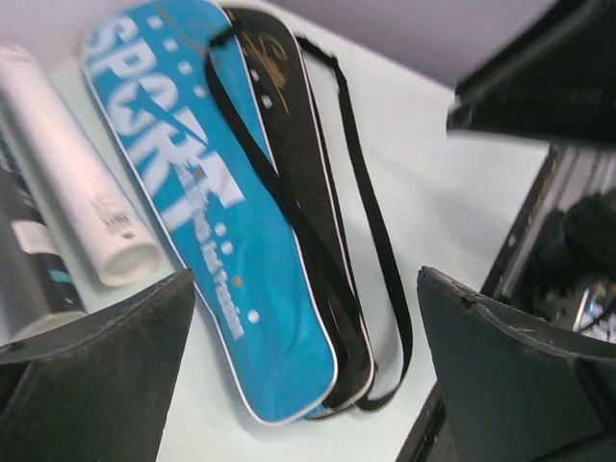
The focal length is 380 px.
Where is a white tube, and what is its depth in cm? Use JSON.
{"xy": [120, 247], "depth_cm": 36.7}
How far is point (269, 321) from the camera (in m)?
0.341
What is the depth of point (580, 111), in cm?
17.2
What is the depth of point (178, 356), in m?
0.131
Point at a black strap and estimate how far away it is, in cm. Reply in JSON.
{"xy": [313, 244], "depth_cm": 38.5}
